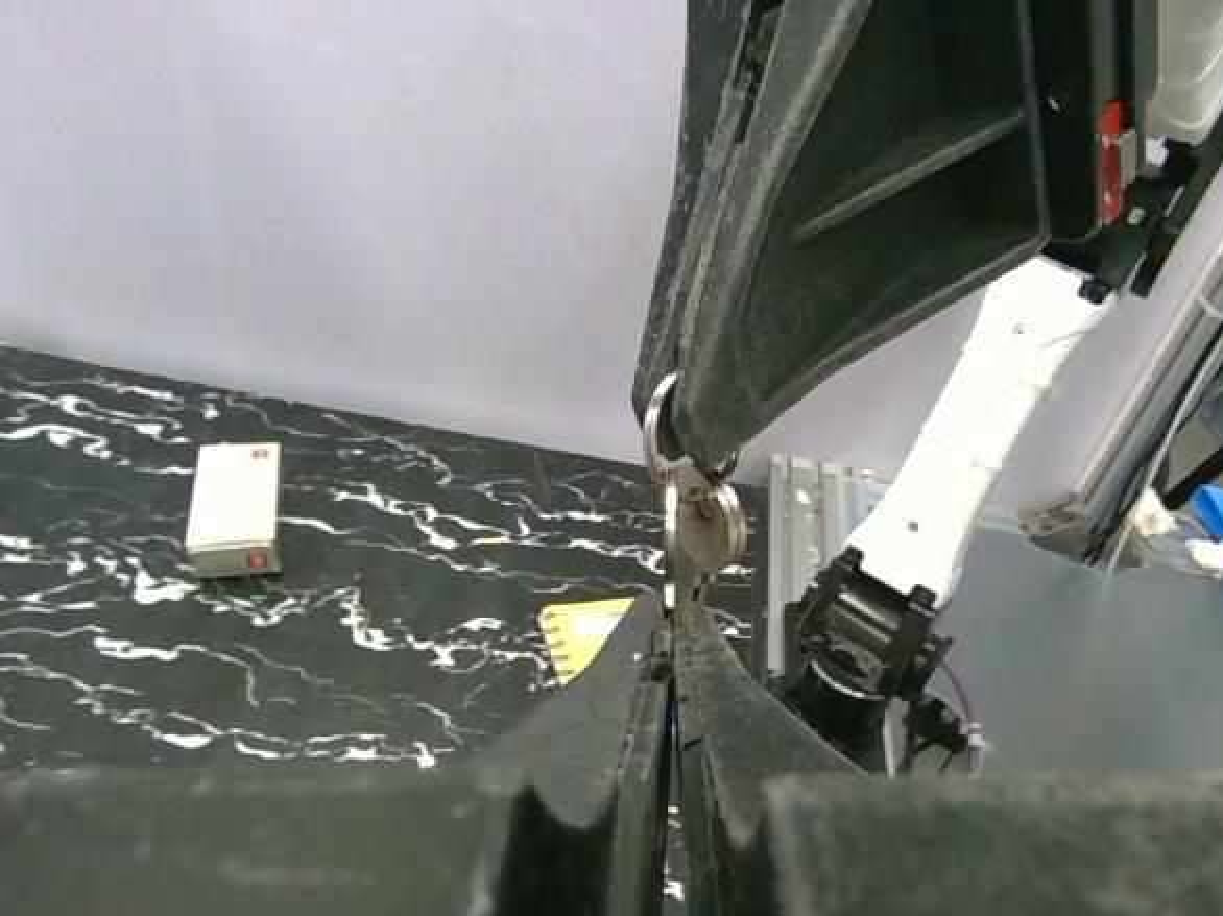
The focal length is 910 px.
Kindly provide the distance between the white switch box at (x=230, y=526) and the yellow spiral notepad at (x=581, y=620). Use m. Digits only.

0.25

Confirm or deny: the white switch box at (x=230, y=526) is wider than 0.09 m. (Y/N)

N.

